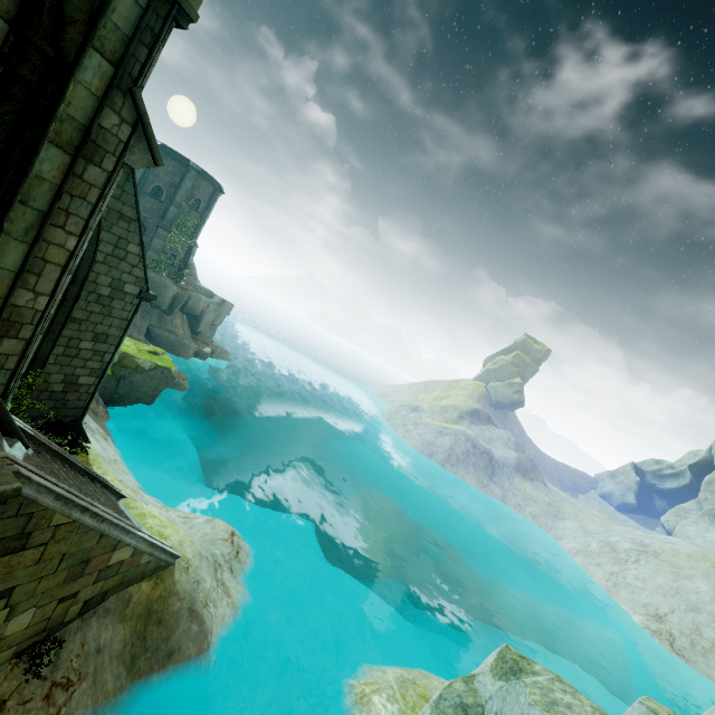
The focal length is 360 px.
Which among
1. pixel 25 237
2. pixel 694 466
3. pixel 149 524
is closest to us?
pixel 25 237

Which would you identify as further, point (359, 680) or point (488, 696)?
point (359, 680)

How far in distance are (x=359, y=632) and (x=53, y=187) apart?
15.0 meters

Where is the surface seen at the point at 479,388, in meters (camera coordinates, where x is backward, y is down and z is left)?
(-68.88, 5.92, -23.57)

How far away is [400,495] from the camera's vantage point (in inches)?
1467

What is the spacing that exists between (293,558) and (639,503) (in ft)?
204

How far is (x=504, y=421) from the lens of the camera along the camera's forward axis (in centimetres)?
6706

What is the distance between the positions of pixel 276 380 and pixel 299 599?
206 ft

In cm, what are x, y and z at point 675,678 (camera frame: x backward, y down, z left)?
(-2356, 2117, -2095)

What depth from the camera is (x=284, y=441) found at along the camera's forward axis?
4338cm

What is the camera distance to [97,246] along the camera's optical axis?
994cm

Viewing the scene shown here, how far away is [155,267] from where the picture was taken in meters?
30.0

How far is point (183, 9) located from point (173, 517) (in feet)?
43.6

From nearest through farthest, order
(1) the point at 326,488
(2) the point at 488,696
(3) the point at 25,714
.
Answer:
(3) the point at 25,714
(2) the point at 488,696
(1) the point at 326,488

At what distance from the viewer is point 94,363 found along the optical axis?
11.4m

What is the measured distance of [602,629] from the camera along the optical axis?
1042 inches

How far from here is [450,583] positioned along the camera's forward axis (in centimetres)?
2816

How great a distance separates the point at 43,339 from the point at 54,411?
2.52 m

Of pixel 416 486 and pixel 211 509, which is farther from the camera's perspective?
pixel 416 486

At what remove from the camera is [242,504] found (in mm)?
16375

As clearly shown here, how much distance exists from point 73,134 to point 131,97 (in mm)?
1118

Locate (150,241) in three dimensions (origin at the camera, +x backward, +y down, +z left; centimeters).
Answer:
(-2994, -968, 1735)
